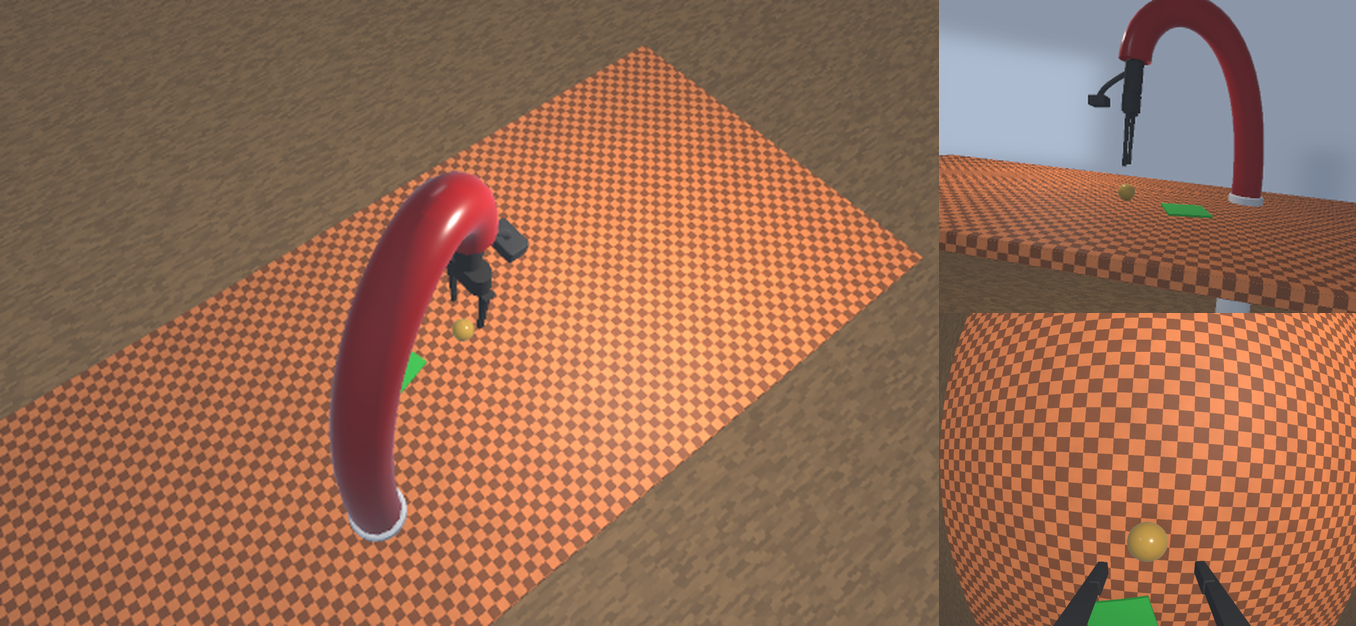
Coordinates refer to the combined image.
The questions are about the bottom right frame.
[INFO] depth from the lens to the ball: 18 centimetres.
